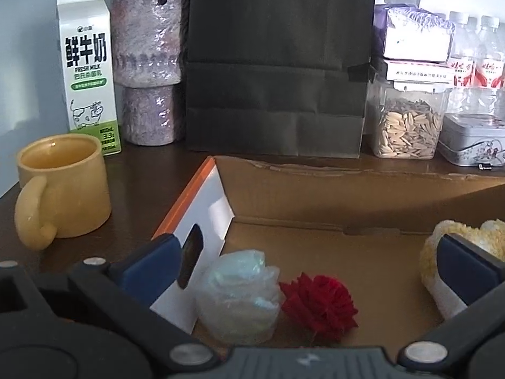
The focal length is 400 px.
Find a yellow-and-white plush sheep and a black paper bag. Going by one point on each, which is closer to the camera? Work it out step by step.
Yellow-and-white plush sheep: at (501, 237), depth: about 29.9 cm
Black paper bag: at (283, 43), depth: about 53.8 cm
Depths: 29.9 < 53.8
Closer: yellow-and-white plush sheep
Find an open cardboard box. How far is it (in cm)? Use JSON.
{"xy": [366, 188], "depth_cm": 38.3}
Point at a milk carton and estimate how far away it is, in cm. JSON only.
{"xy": [89, 72], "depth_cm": 47.4}
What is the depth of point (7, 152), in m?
0.674
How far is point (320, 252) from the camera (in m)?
0.363
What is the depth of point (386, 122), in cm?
56.9
